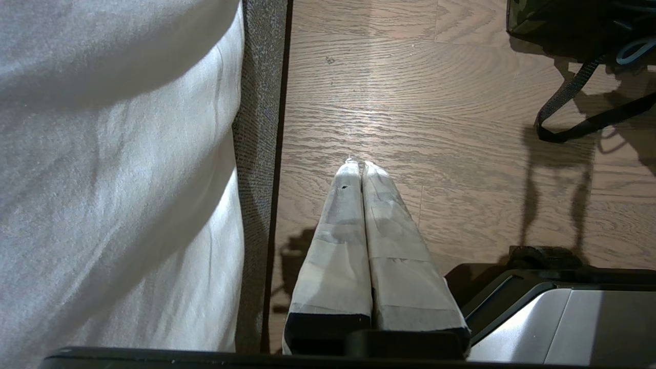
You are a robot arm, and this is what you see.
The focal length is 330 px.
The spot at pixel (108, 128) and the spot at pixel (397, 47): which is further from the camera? The spot at pixel (397, 47), I'd say.
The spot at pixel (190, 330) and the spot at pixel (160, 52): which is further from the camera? The spot at pixel (190, 330), I'd say.
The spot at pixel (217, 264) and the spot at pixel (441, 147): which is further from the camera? The spot at pixel (441, 147), I'd say.
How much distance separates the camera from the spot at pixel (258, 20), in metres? 0.329 m or so.
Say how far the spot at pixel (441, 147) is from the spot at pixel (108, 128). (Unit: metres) roughly 0.544 m
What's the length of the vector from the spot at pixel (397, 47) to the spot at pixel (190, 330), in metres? Around 0.555 m, point to point.
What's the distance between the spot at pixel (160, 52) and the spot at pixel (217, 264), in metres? Close to 0.159 m.
